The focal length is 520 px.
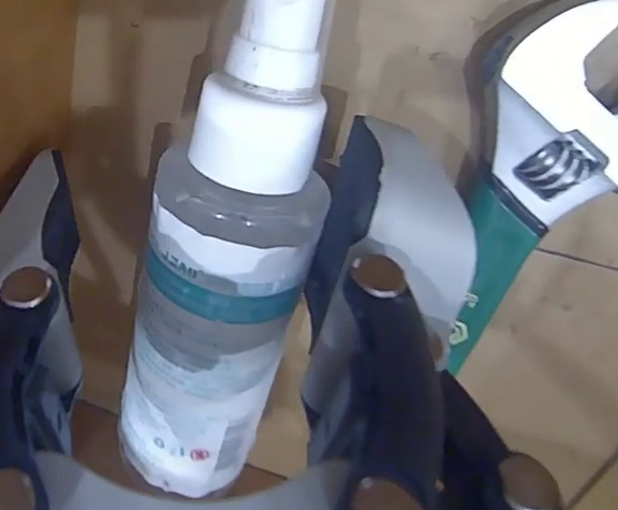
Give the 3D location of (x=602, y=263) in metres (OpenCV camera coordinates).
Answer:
(0.069, 0.002, 0.139)

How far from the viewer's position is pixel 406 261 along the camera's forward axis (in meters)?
0.10

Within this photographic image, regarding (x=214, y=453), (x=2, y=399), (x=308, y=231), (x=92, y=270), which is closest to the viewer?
(x=2, y=399)

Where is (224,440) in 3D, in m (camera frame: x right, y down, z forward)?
(-0.022, 0.044, 0.130)

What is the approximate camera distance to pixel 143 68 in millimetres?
121

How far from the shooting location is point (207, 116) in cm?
9.4

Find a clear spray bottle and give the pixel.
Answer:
[223,268]

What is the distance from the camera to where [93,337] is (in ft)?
0.56

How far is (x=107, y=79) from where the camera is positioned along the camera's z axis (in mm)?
124

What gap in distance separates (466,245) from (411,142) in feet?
0.08

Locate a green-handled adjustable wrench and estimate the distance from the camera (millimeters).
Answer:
(564, 160), 118 millimeters

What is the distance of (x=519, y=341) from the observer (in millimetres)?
154

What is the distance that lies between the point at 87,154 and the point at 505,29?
11.0 cm

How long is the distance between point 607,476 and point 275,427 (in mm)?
99

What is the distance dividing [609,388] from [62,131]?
0.16 m

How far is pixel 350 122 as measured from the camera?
0.412 ft

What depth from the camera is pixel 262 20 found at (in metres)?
0.09

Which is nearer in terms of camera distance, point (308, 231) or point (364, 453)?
point (364, 453)

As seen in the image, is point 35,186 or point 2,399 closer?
point 2,399
